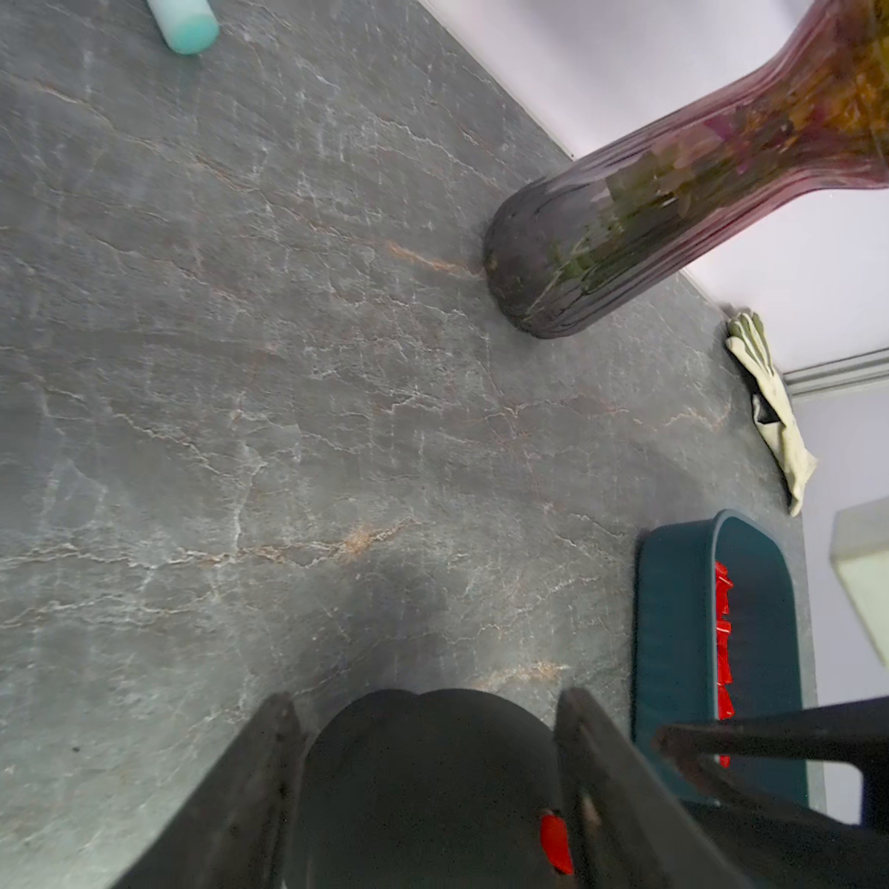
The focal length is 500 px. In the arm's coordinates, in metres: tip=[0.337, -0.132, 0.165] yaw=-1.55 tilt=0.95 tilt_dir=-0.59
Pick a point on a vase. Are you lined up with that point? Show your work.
Vase: pixel (800, 127)
Spot straight below the gripper: (194, 647)
Gap right in the image ≈ 0.184 m
Gap up in the image ≈ 0.209 m
Image right, in the arm's axes = (cos(yaw), sin(yaw)) = (cos(-1.55), sin(-1.55)) = (0.021, -1.000)
Image up, in the arm's axes = (-sin(yaw), cos(yaw)) = (1.000, 0.021)
Move = gap right · image right + gap up · image up = 0.184 · (0.021, -1.000) + 0.209 · (1.000, 0.021) = (0.213, -0.180) m
Goal = tip + move = (0.337, -0.132) + (0.213, -0.180) = (0.550, -0.312) m
Distance to move = √(0.213² + (-0.180)²) = 0.279 m
Lined up (within 0.02 m)? 0.279 ≥ 0.02, so no
